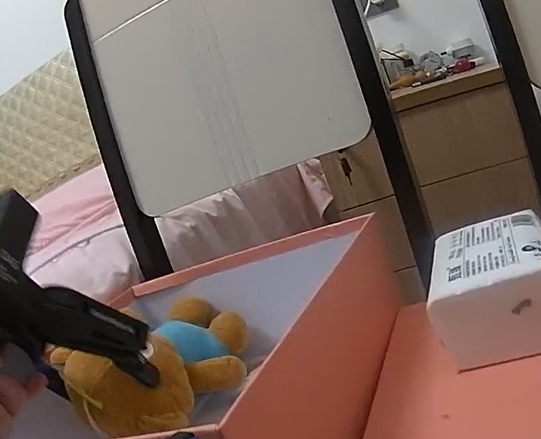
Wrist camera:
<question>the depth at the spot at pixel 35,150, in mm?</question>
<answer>Roughly 1568 mm.</answer>
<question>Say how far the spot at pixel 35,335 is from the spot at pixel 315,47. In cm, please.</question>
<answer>About 37.6 cm apart.</answer>
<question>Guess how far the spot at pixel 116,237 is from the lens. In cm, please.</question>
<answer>I'd say 72.3 cm.</answer>
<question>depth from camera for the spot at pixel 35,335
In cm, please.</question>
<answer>32.9 cm from the camera.</answer>
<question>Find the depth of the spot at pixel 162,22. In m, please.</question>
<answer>That's 0.599 m.</answer>
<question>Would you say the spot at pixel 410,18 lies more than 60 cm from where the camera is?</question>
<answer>yes</answer>
